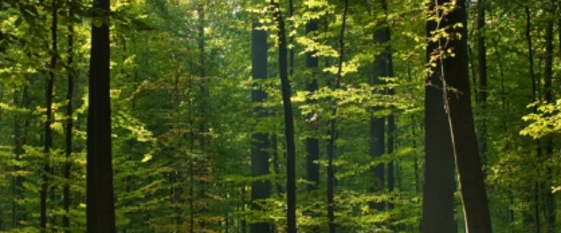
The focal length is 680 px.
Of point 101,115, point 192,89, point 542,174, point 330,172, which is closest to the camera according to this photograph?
point 101,115

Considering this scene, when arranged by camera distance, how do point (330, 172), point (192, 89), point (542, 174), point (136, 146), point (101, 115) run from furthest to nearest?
1. point (136, 146)
2. point (192, 89)
3. point (330, 172)
4. point (542, 174)
5. point (101, 115)

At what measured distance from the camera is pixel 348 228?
1790cm

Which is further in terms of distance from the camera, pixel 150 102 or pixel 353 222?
pixel 150 102

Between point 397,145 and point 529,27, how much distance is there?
14281mm

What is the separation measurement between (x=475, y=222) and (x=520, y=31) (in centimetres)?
1309

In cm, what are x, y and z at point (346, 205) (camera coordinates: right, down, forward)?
(145, 195, 1501)

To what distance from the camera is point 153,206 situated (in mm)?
16234

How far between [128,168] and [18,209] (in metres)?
15.9

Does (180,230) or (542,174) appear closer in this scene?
(542,174)

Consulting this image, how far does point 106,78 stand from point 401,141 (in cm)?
2364

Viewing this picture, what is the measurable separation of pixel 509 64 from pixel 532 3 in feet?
23.7

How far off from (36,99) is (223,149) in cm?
763

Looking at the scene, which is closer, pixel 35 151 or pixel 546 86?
pixel 35 151

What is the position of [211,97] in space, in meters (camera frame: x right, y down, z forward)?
(-2.13, -0.60, 20.72)

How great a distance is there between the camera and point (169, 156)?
58.2ft

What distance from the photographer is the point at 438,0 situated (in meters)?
7.61

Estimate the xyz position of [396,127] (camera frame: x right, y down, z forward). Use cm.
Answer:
(447, 44, 2651)

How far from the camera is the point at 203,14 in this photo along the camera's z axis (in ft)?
76.7

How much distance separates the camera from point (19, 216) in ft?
99.2

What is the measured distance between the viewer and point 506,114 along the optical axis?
571 inches

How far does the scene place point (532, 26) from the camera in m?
17.5

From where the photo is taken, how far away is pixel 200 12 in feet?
78.4
